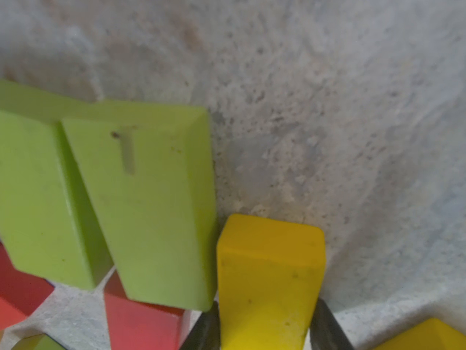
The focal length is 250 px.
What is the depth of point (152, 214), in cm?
6.4
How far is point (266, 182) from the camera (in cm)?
7.2
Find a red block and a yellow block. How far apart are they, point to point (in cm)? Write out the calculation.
Red block: at (0, 299), depth ≈ 10.2 cm
Yellow block: at (269, 253), depth ≈ 6.8 cm
Offset in the image plane ≈ 11.5 cm
Depth offset = 10.2 - 6.8 = 3.4 cm
Distance = √(offset in the image plane² + depth offset²) = √(11.5² + 3.4²) = 12.0 cm
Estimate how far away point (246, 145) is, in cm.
6.7
